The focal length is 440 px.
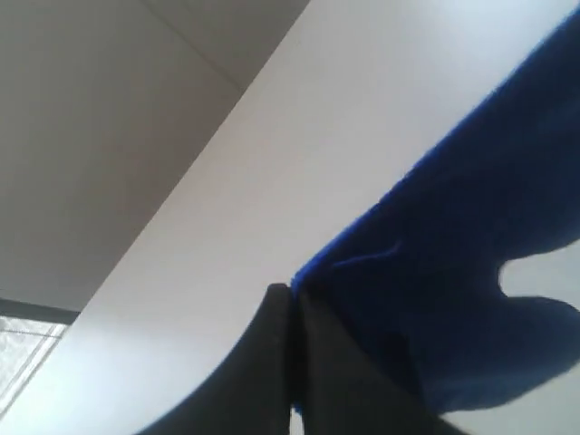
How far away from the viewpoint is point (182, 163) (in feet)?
4.119

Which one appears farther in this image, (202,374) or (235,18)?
(235,18)

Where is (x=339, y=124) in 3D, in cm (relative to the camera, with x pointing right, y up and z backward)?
(7.5, 10.7, -65.7)

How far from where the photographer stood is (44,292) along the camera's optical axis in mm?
1205

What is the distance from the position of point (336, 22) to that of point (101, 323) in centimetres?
64.8

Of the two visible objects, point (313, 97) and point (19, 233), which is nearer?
point (313, 97)

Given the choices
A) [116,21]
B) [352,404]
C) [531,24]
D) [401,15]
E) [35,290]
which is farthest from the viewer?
[35,290]

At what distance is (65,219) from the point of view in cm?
113.3

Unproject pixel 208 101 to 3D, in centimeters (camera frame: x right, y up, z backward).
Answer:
(-21.2, 25.6, -118.8)

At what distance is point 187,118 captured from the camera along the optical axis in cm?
118.0

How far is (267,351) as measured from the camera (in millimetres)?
82

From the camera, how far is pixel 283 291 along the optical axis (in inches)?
4.27

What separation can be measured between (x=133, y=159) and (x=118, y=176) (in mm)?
57

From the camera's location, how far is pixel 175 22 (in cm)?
101.9

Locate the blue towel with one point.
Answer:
[454, 271]

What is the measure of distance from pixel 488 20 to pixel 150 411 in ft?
2.309

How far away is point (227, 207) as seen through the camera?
2.357 ft

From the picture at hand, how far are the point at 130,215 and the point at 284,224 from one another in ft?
2.430
